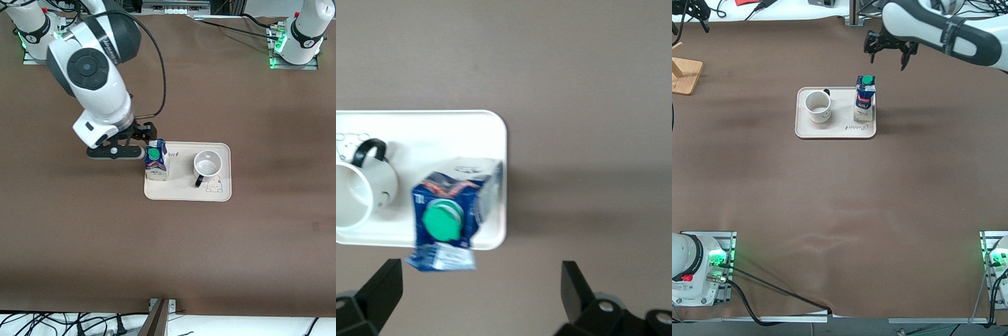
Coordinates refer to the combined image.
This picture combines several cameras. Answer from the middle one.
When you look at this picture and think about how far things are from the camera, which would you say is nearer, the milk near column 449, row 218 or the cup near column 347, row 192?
The milk
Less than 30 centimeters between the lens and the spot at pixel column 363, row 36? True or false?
False
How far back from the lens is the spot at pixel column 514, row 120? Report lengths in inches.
15.8 inches
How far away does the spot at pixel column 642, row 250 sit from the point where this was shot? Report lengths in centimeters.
42.3 centimeters
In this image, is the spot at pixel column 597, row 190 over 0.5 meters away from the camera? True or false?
False
